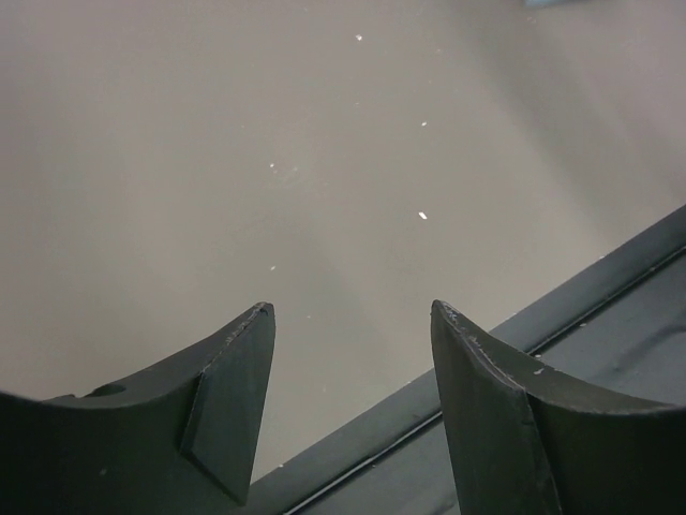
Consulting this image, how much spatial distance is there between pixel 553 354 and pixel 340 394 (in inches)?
7.48

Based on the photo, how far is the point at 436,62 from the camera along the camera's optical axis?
404 millimetres

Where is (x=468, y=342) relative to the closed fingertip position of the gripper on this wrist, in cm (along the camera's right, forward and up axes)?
(2.9, -4.7, -0.2)

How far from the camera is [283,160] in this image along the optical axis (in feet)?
1.230

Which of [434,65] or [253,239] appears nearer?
[253,239]

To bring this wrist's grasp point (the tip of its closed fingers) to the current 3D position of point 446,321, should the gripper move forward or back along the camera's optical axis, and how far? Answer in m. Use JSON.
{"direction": "back", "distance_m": 0.026}

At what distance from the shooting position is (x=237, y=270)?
356mm

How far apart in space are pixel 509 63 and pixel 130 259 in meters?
0.398

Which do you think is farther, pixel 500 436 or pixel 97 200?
pixel 97 200

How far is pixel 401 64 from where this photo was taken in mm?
400

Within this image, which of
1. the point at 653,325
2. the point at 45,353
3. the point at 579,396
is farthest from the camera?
the point at 653,325

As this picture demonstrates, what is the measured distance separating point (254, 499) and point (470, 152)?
352 millimetres

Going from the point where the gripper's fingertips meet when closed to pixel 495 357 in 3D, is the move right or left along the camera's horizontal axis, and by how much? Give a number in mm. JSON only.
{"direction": "right", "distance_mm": 32}

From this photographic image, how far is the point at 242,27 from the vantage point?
39.2 cm

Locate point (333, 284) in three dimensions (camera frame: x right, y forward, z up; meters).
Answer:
(-0.013, 0.361, -0.023)

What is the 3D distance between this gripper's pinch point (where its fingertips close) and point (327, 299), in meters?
0.211

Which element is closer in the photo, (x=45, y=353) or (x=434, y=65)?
(x=45, y=353)

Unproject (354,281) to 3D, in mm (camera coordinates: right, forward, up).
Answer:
(5, 363, -20)

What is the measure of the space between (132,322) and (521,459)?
1.122 ft

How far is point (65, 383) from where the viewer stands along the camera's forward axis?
1.082 ft

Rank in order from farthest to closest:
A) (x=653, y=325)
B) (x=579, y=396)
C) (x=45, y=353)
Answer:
(x=653, y=325) > (x=45, y=353) > (x=579, y=396)

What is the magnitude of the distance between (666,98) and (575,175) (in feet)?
0.446

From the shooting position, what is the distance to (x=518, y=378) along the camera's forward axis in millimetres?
81

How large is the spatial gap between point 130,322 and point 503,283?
321mm

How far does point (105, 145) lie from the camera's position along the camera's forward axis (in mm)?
363

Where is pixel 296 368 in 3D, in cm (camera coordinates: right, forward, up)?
(-4.3, 34.8, -9.1)

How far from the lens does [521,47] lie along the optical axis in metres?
0.414
